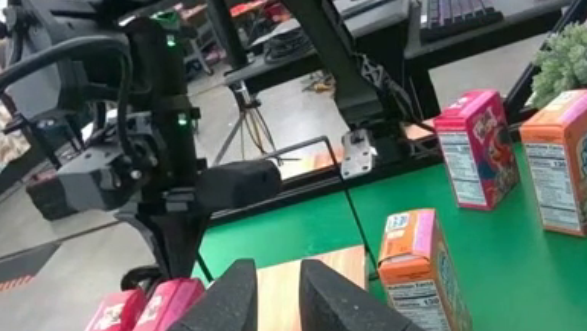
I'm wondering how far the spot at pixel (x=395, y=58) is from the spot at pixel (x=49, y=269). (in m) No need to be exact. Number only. 3.12
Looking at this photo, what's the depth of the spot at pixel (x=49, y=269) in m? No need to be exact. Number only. 3.35
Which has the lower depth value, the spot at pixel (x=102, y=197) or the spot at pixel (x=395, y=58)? spot at pixel (x=102, y=197)
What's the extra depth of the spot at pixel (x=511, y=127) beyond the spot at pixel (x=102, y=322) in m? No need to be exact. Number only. 0.37
